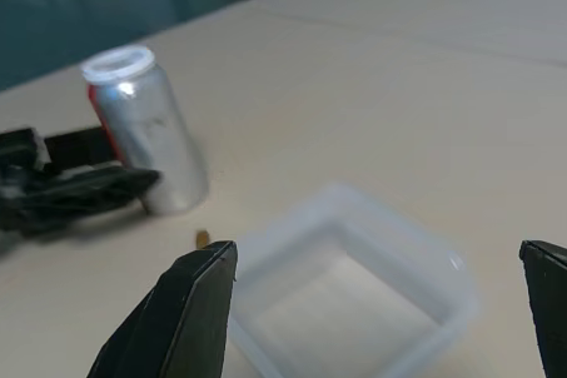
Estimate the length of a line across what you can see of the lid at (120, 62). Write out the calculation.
Actual span: about 4.6 cm
Endpoints: (82, 75), (153, 53)
Span in the image = sqrt((153 - 82)^2 + (75 - 53)^2) = 74 px
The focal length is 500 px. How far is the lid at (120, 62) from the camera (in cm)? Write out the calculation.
Distance = focal length * actual span / span in the image = 500 * 4.6 / 74 = 31.1 cm
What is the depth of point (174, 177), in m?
0.354
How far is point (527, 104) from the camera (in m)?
0.412
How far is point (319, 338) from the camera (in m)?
0.260
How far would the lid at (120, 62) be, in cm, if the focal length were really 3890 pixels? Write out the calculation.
Distance = focal length * actual span / span in the image = 3890 * 4.6 / 74 = 241.8 cm
